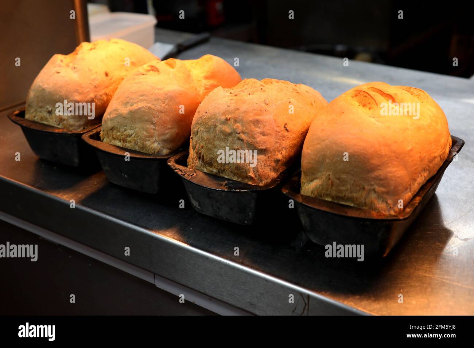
**The baking tray seen at (361, 220) or the white plastic container, farther from camera?**
The white plastic container.

**Is point (19, 280) further away from the camera than the baked bread loaf seen at (375, 147)? Write 1 for yes and 0 for no.**
1

**How far from the camera would you say point (90, 137) is, in inches?**
36.4 inches.

**Point (18, 270) vs point (244, 289): is the first one farther from the camera? Write 1 for yes and 0 for no.**
1

